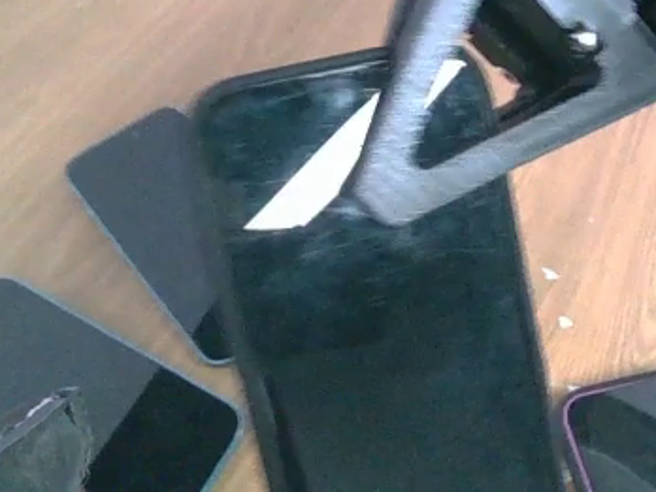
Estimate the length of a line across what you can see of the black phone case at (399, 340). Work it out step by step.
True size ≈ 7.2 cm
Opposite edges: (242, 371), (533, 314)
Apparent size = sqrt((533 - 242)^2 + (371 - 314)^2) = 297 px
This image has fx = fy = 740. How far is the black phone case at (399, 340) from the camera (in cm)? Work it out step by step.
Distance = focal length * true size / apparent size = 740 * 7.2 / 297 = 17.9 cm
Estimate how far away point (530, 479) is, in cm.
18.9
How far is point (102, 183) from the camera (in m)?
0.390
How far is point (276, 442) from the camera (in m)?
0.174
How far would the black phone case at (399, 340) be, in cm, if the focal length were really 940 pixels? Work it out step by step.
Distance = focal length * true size / apparent size = 940 * 7.2 / 297 = 22.8 cm
